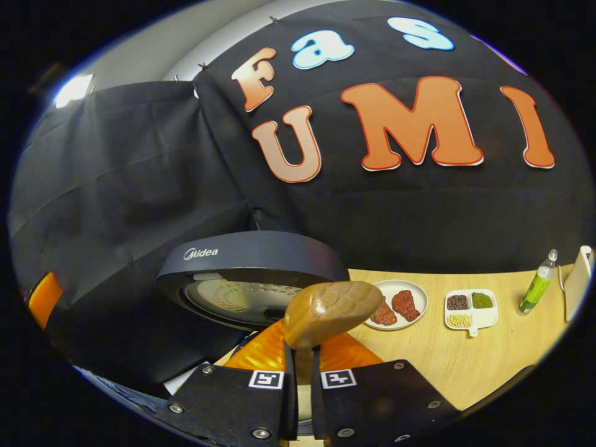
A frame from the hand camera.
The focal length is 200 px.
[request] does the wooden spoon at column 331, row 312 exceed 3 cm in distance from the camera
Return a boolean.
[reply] true
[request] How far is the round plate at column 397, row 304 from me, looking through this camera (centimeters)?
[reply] 45.2
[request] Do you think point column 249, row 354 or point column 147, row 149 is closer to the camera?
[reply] point column 249, row 354
